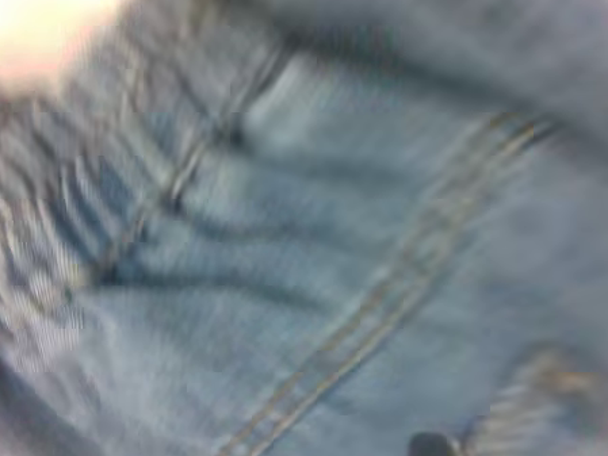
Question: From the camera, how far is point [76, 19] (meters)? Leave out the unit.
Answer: 0.245

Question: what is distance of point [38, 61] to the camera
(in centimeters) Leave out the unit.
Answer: 25.3

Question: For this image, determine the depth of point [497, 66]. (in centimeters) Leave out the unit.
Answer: 20.0

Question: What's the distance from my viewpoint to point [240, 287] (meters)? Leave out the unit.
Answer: 0.244

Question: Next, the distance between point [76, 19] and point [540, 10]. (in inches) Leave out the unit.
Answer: 5.2

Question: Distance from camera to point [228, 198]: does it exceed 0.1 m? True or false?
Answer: true

